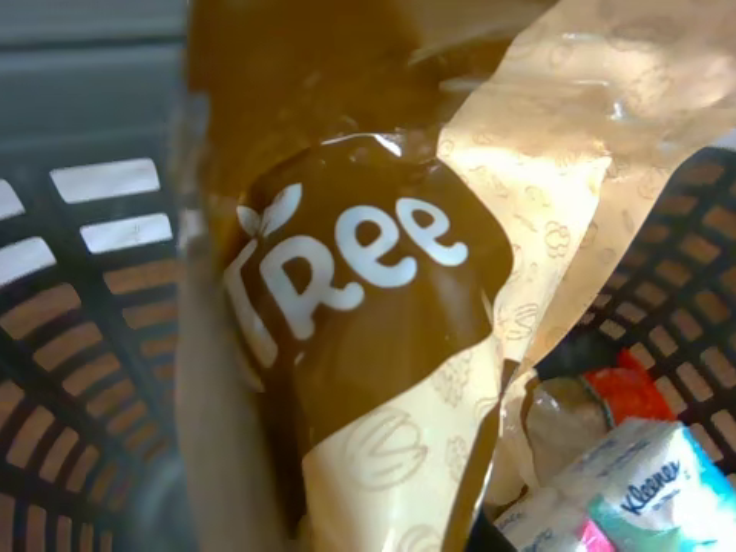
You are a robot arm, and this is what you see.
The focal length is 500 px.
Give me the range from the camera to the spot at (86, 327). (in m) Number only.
0.196
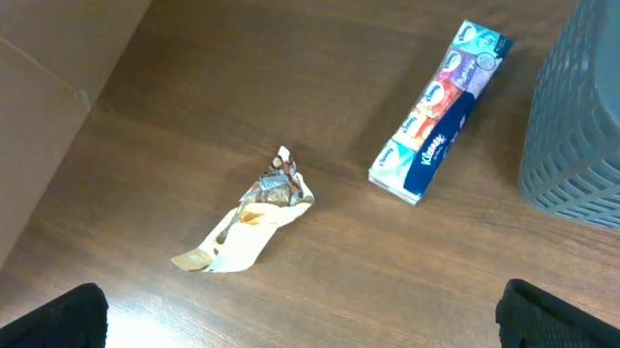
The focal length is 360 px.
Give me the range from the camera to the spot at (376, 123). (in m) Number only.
0.538
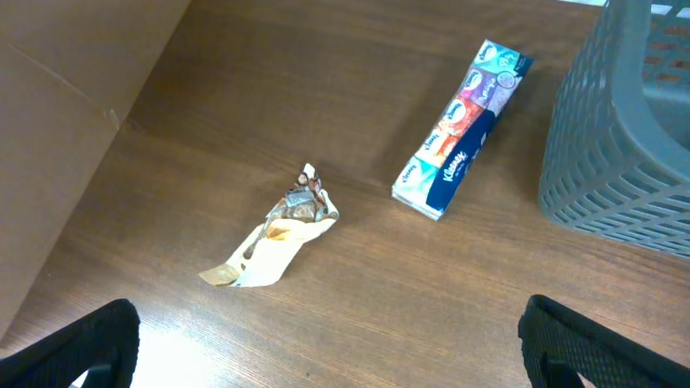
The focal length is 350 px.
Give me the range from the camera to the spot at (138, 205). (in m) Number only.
0.563
